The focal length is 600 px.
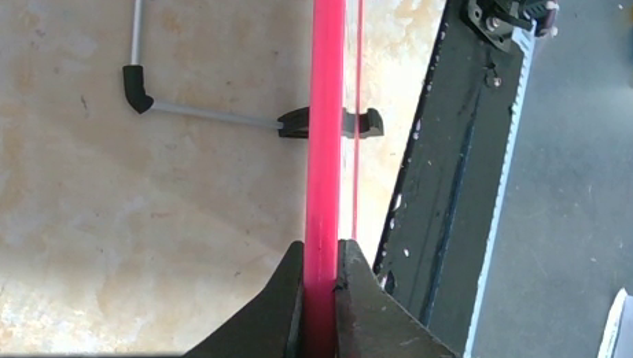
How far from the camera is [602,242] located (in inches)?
26.48

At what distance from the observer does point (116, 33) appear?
31.9cm

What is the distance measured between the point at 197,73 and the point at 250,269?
122mm

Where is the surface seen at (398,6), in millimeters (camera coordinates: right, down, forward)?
(66, -139, 475)

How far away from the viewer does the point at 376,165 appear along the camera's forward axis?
0.445m

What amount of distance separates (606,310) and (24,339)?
0.611 meters

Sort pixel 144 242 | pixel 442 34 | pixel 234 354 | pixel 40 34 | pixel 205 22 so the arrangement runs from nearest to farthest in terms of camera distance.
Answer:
pixel 234 354 → pixel 40 34 → pixel 144 242 → pixel 205 22 → pixel 442 34

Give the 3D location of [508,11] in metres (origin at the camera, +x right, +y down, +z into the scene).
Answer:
(0.182, -0.158, 0.557)

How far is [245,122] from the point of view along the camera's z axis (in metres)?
0.369

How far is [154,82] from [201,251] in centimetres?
9.9

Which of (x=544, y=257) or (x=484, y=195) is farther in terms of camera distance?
(x=544, y=257)

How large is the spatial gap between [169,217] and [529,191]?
0.378 meters

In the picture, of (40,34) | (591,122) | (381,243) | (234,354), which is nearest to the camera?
(234,354)

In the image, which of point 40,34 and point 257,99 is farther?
point 257,99

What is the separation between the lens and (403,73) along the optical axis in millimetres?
472

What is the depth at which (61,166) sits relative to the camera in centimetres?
29.6

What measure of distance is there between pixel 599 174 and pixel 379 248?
37.2cm

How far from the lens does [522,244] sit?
560mm

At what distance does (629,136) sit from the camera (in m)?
0.746

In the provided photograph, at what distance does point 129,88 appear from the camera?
1.044 feet

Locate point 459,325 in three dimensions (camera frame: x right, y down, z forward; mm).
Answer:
(117, 121, 486)

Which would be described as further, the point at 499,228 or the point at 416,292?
the point at 499,228

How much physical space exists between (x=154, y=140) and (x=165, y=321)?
0.100 meters
